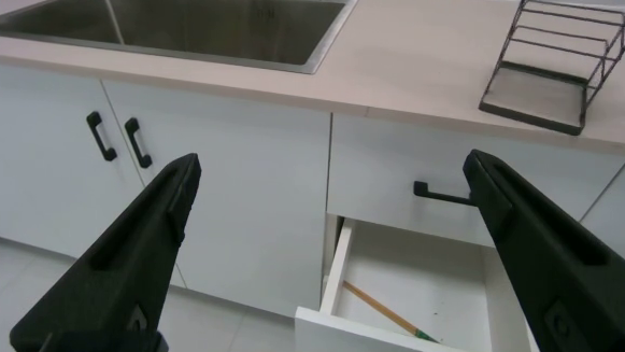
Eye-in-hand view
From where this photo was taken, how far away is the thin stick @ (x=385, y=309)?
692 millimeters

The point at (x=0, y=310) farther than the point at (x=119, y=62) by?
453 millimeters

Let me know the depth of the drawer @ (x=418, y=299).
709 millimeters

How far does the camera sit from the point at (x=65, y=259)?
1128 millimeters

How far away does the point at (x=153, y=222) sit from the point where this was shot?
95 millimeters

